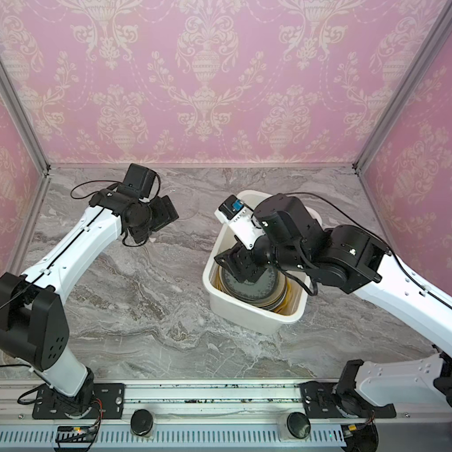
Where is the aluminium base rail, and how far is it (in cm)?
(269, 409), 75.0 cm
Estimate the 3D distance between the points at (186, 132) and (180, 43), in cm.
31.3
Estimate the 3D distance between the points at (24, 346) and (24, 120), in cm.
84.1
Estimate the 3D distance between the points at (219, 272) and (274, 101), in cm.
57.1
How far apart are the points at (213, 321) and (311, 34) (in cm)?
81.8
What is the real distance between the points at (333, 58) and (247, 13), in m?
0.293
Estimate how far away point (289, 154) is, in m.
1.237
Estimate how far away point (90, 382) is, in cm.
67.3
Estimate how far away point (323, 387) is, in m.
0.765
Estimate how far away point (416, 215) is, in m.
0.985
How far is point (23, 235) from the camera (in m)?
1.103
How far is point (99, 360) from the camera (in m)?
0.818
